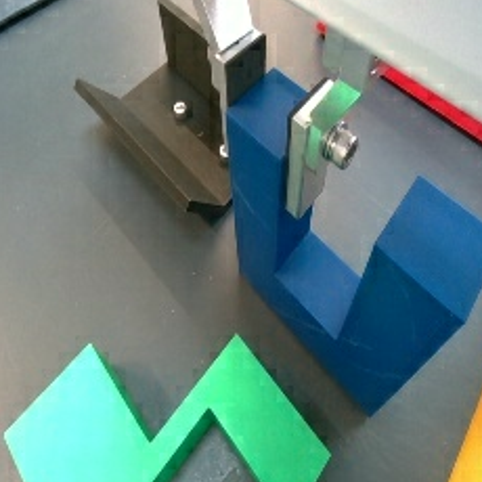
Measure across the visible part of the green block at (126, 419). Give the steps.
Real span ≈ 13.2 cm
Edges: (17, 419), (302, 419)
Apparent span = 302 − 17 = 285 px
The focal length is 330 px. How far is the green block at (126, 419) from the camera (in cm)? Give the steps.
Distance = focal length × real span ÷ apparent span = 330 × 13.2 ÷ 285 = 15.3 cm
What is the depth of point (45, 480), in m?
0.14
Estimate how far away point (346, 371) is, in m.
0.17
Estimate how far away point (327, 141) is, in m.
0.11
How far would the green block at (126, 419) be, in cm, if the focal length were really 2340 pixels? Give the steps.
Distance = focal length × real span ÷ apparent span = 2340 × 13.2 ÷ 285 = 108.4 cm
